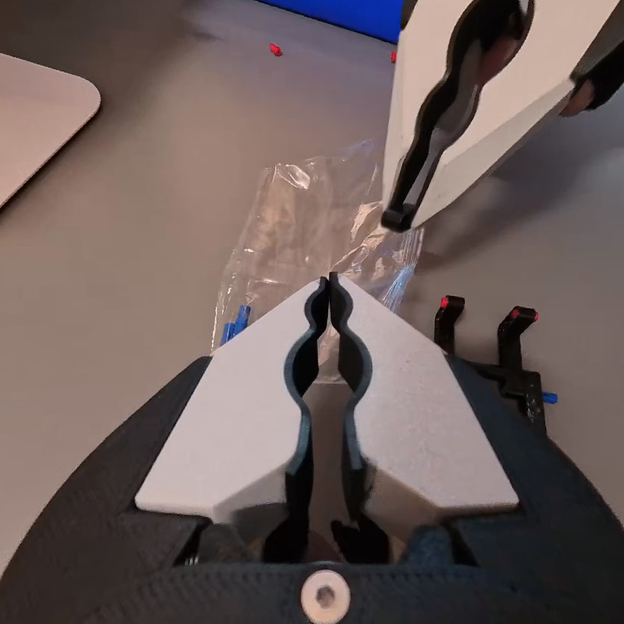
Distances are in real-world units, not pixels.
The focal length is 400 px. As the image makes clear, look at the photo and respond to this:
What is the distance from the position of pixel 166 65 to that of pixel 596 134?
0.320 m

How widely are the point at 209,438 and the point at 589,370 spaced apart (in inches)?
7.88

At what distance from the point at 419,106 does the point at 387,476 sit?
5.10 inches

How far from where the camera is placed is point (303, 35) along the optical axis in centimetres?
32.9

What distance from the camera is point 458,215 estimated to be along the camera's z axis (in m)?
0.242

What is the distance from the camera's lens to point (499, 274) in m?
0.221

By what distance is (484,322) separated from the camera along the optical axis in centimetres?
20.5

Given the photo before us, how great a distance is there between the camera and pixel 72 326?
0.621ft

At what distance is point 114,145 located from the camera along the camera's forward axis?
0.823 feet

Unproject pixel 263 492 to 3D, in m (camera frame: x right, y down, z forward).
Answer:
(-0.008, 0.030, 0.067)

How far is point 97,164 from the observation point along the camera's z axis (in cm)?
24.2

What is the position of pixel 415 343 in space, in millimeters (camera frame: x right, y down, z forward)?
(26, 8, 98)

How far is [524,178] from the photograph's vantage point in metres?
0.263

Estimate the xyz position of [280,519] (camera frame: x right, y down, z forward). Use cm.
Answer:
(-0.6, 3.9, 7.4)

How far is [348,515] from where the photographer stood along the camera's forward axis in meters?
0.155

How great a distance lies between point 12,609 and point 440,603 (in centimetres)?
5.5
